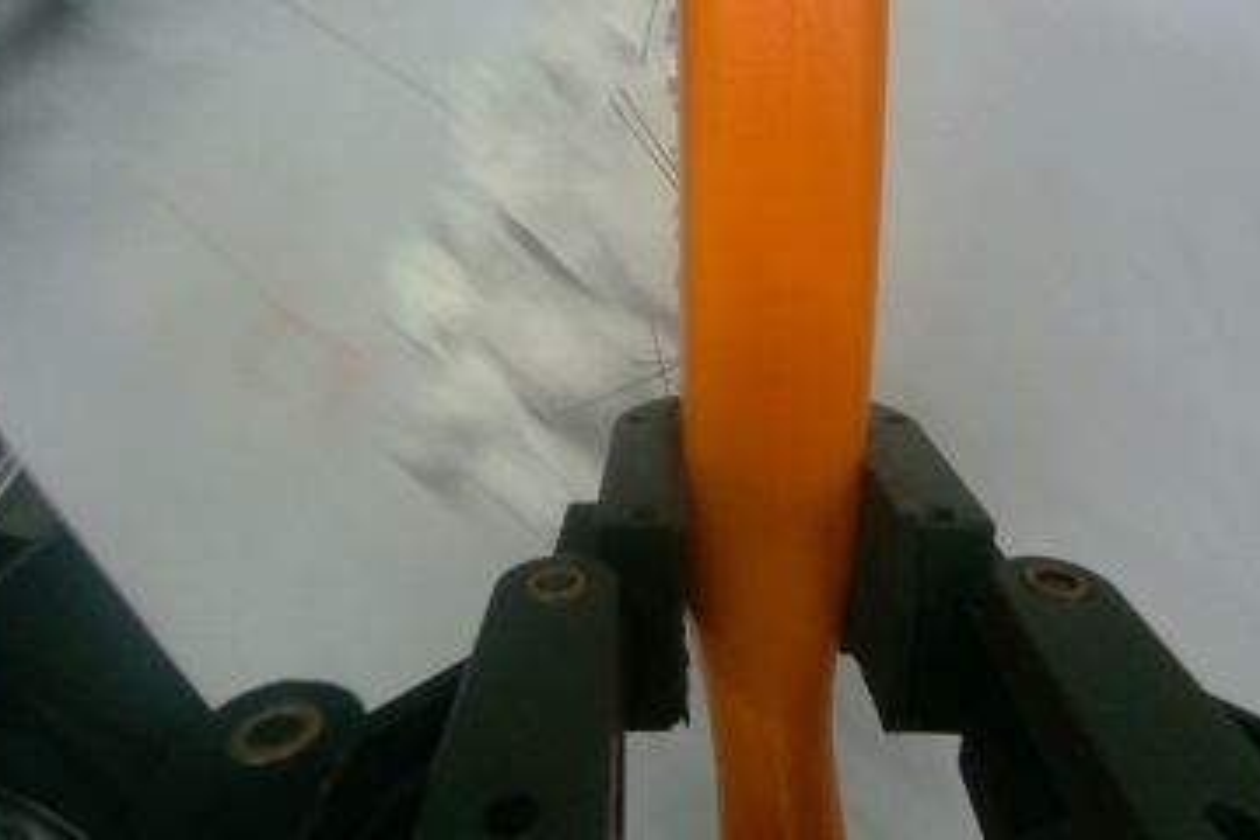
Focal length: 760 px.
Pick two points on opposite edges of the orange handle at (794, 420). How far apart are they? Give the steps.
Actual span ≈ 2.1 cm
Endpoints: (684, 420), (866, 420)
Apparent span = 866 − 684 = 182 px
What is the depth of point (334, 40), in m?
0.288
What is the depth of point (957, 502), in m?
0.079
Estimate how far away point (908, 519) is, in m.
0.076
